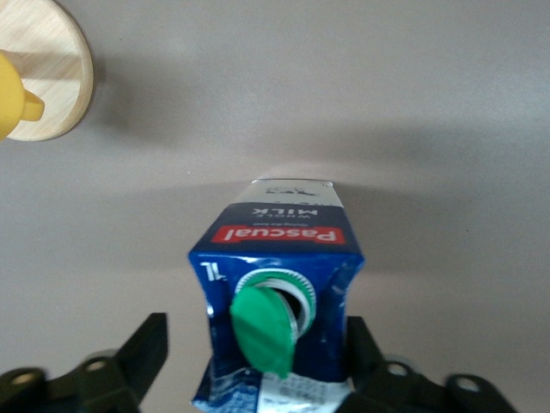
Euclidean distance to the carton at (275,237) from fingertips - 7.0 centimetres.
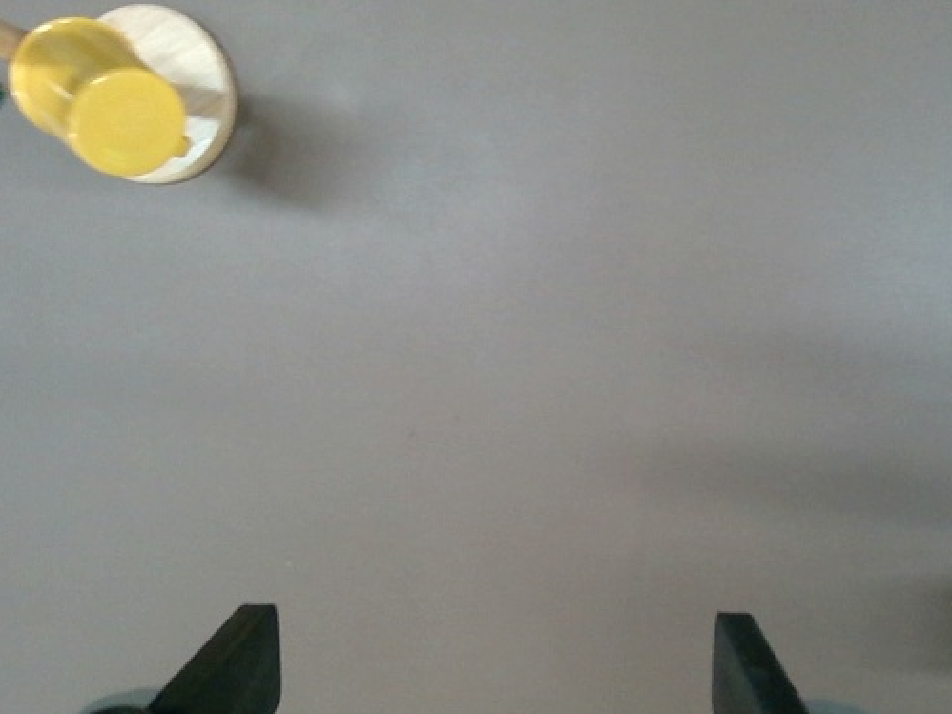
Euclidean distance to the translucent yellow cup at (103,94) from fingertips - 40.4 centimetres.
